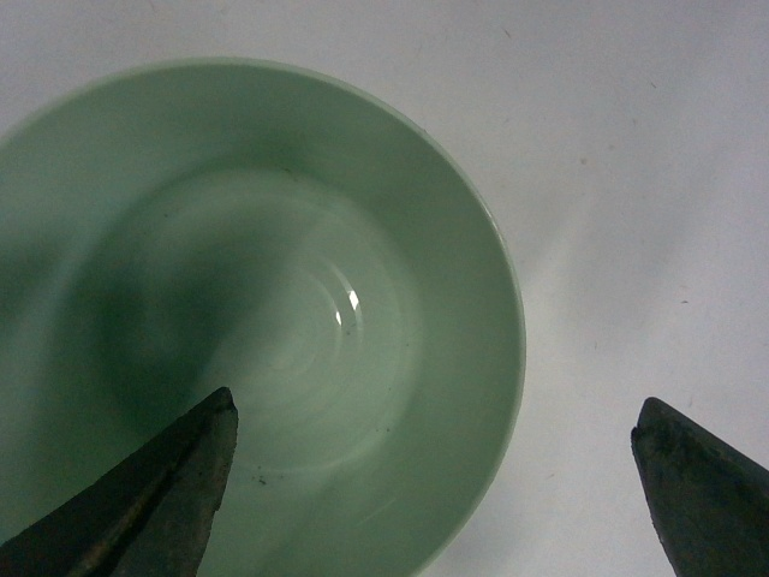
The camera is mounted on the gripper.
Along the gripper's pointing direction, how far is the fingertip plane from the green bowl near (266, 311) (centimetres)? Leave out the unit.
4.4
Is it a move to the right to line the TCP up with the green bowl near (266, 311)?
No
